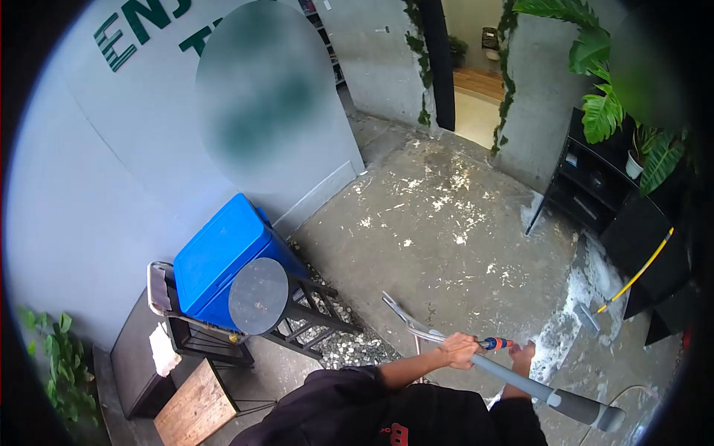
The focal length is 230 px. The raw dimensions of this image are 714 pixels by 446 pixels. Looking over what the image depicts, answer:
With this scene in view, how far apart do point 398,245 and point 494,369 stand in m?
1.286

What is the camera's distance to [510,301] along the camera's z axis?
3.728 feet

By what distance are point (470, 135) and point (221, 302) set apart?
2.470m

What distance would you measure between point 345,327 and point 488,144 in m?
2.077

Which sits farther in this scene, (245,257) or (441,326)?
(441,326)

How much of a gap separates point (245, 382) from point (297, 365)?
1.643 ft

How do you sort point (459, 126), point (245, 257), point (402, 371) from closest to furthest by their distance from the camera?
point (402, 371)
point (245, 257)
point (459, 126)

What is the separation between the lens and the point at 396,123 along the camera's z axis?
2.366 meters

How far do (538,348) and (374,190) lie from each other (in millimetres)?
1726

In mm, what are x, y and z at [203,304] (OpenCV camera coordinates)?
(-796, 372, 956)

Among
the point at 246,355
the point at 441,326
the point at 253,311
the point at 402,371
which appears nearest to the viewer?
the point at 402,371

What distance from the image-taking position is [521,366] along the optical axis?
1.218 ft

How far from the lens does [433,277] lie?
1379mm

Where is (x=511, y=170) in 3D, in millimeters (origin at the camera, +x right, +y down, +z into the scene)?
(1266, -510, 1503)

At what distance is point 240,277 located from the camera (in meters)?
0.877

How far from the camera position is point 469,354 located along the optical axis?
0.380 metres

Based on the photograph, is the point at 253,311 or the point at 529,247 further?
the point at 529,247

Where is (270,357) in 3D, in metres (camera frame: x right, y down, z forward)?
(-0.600, 0.869, 1.347)

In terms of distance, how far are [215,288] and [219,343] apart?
1026mm

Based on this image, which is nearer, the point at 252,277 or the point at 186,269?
the point at 252,277

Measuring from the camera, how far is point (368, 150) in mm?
2195

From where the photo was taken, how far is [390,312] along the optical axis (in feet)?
4.331

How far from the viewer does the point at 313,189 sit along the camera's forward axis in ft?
5.767
